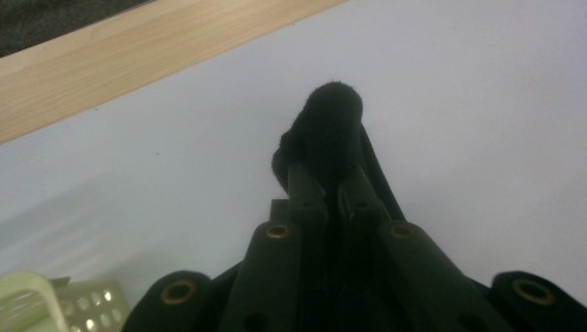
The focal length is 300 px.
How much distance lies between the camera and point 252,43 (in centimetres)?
29.1

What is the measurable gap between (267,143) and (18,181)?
0.21 meters

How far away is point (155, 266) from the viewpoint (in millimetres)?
239

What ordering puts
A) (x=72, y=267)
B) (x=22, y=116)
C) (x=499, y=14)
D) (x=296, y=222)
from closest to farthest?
(x=296, y=222) < (x=72, y=267) < (x=22, y=116) < (x=499, y=14)

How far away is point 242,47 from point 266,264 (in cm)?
26.9

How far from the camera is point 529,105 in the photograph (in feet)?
0.99

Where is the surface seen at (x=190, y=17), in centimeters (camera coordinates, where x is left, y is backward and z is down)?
(11.0, -31.7, -15.8)

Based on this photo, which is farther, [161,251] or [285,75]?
[285,75]

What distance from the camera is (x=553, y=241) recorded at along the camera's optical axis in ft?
0.88

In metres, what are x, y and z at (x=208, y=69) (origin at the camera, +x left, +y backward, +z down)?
(0.080, -0.281, -0.091)

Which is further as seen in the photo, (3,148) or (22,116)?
(22,116)

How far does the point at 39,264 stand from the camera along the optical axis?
0.763 ft

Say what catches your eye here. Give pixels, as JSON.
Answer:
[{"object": "cloth", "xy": [331, 125]}]

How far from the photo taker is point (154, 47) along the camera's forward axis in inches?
12.05

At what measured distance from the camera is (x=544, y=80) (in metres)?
0.31

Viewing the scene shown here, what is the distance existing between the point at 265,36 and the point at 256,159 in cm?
12.5

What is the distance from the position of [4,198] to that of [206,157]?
0.535ft

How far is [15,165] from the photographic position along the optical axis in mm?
248
